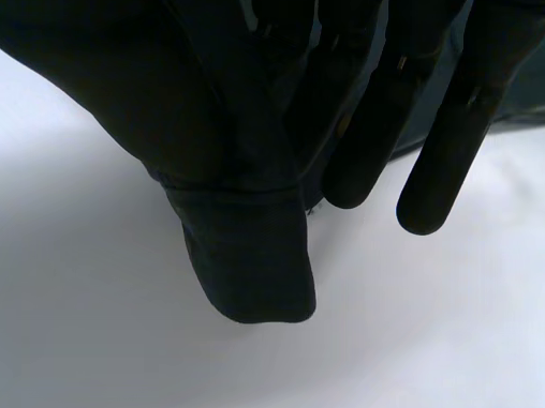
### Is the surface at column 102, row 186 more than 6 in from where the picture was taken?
Yes.

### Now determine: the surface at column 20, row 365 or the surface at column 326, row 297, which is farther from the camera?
Of the surface at column 20, row 365 and the surface at column 326, row 297, the one with the larger depth is the surface at column 326, row 297.

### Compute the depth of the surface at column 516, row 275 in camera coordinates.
In this image, the depth of the surface at column 516, row 275 is roughly 10.6 in.

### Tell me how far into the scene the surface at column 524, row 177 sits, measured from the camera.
The camera sees the surface at column 524, row 177 at a depth of 11.3 in.

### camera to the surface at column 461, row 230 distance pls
The surface at column 461, row 230 is at a depth of 10.3 in.

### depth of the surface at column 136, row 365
From the lens, the surface at column 136, row 365 is about 8.4 in away.

